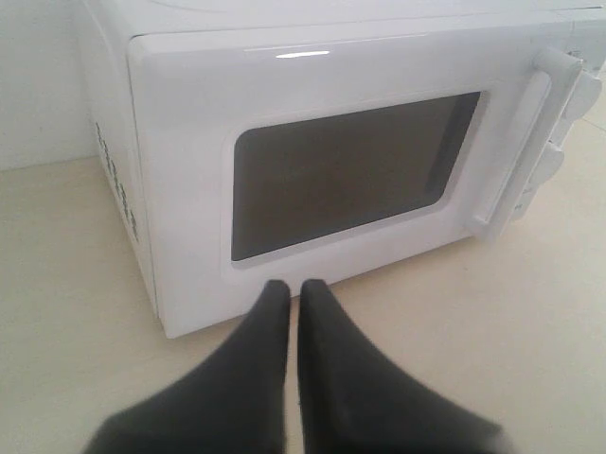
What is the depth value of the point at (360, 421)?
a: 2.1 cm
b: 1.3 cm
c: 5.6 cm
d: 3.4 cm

c: 5.6 cm

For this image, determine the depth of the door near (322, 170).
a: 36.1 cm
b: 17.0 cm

a: 36.1 cm

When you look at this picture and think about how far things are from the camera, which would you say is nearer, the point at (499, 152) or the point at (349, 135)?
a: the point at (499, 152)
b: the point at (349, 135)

b: the point at (349, 135)

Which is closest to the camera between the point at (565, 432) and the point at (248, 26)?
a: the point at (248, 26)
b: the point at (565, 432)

a: the point at (248, 26)

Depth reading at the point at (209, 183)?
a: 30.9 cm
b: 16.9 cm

a: 30.9 cm

